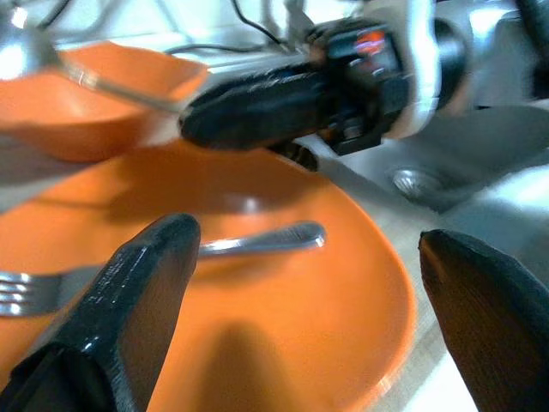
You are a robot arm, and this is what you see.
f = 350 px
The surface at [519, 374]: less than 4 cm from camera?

no

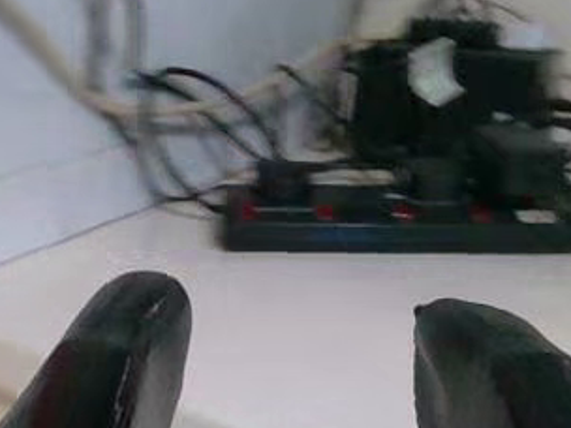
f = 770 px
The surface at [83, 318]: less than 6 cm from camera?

no

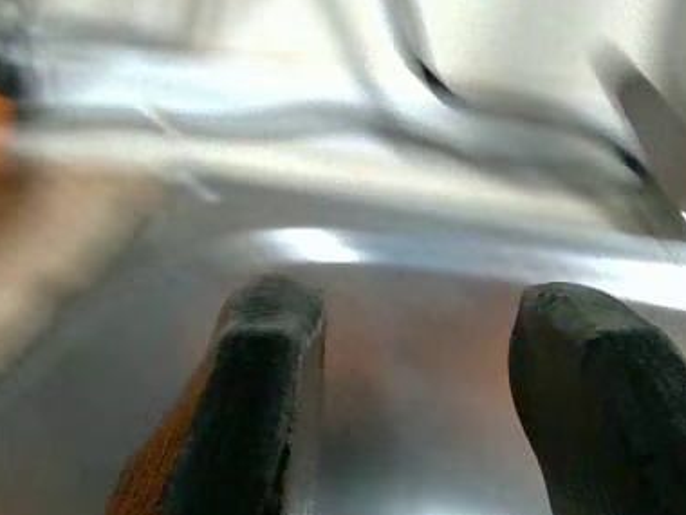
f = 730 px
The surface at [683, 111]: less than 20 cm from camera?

no

